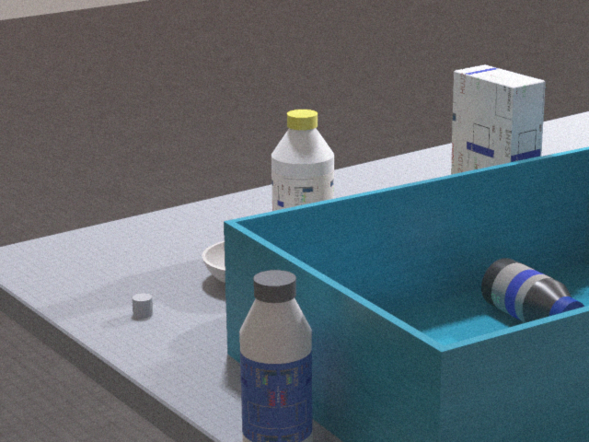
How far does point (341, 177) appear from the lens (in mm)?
1650

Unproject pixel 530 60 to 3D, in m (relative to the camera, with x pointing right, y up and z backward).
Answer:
(0.841, 0.572, -4.985)

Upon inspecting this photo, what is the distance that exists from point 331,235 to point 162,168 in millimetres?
2650

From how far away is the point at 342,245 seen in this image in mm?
1212

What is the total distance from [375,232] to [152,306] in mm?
215

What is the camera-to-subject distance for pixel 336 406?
1.042 m

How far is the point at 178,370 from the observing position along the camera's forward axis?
3.808 feet

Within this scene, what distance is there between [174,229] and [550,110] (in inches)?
119.14

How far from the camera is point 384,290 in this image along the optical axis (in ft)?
4.103

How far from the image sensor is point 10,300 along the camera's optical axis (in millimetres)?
1329

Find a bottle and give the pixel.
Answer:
(276, 364)

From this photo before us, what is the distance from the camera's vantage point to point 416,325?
1.235 meters

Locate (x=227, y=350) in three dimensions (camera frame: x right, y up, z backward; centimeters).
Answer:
(-5.7, -11.0, -118.8)

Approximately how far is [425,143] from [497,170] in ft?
9.023

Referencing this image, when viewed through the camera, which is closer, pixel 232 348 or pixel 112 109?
pixel 232 348

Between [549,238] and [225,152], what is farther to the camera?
[225,152]

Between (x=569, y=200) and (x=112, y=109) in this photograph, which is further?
(x=112, y=109)

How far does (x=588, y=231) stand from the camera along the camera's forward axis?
53.44 inches
